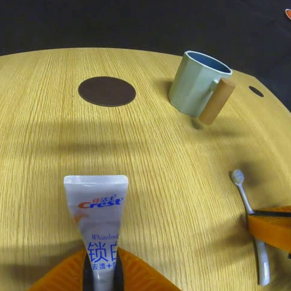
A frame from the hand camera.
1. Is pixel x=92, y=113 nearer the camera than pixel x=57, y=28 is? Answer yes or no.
Yes
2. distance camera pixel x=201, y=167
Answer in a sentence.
Measured from the camera, pixel x=201, y=167 is 9.2 inches away.
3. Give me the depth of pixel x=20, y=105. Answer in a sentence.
From the lens, pixel x=20, y=105 is about 8.8 inches away.
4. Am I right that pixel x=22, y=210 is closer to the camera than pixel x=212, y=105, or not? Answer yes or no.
Yes
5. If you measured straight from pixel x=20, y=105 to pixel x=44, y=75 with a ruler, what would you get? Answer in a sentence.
The direct distance between pixel x=20, y=105 and pixel x=44, y=75 works out to 3.9 inches.
